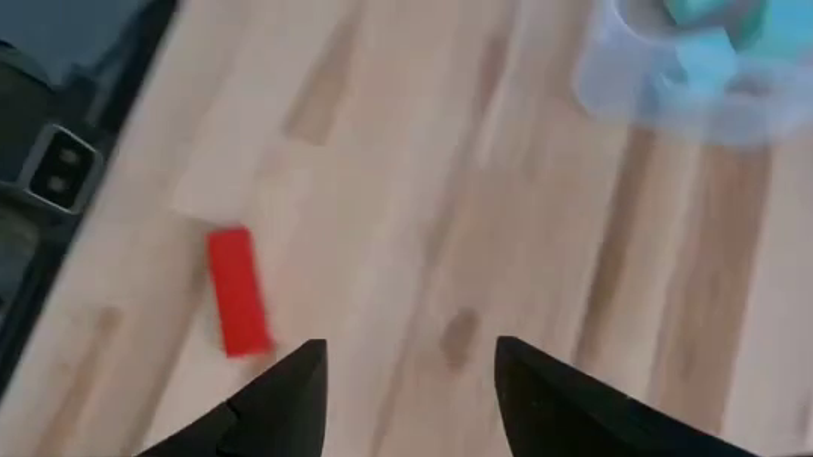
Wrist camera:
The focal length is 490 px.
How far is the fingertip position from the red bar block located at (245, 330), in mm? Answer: 196mm.
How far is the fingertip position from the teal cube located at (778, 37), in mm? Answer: 323mm.
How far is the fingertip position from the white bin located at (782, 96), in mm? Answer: 265mm.
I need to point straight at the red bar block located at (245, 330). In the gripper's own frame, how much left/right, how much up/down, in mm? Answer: 84mm left, then 76mm down.
